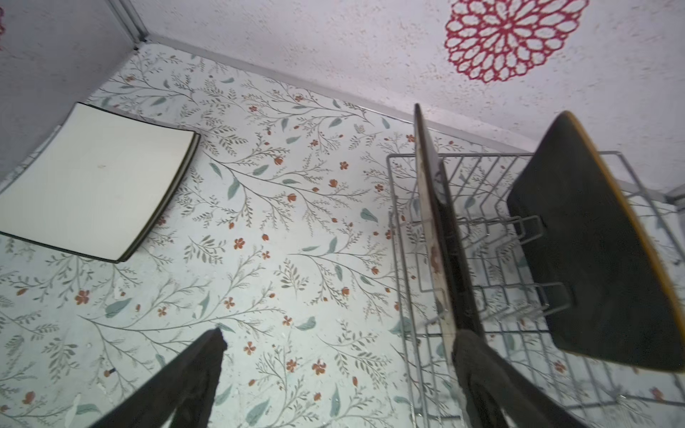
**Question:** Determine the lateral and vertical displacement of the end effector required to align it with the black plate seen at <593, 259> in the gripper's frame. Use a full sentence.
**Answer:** The in-plane displacement from the gripper axis to the black plate seen at <593, 259> amounts to 23.9 centimetres to the right and 5.3 centimetres down.

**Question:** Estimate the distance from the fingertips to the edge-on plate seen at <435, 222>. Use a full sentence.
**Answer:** The distance from the fingertips to the edge-on plate seen at <435, 222> is 9.8 centimetres.

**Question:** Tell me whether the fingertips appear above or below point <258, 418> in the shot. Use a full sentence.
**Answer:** The fingertips appear above point <258, 418> in the shot.

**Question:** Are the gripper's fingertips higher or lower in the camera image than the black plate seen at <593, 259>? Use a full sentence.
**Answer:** The gripper's fingertips are lower in the camera image.

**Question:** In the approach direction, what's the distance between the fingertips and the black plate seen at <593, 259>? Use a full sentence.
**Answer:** Counting only the direction the gripper points, the black plate seen at <593, 259> is ahead of the jaw tips by 11.6 centimetres.

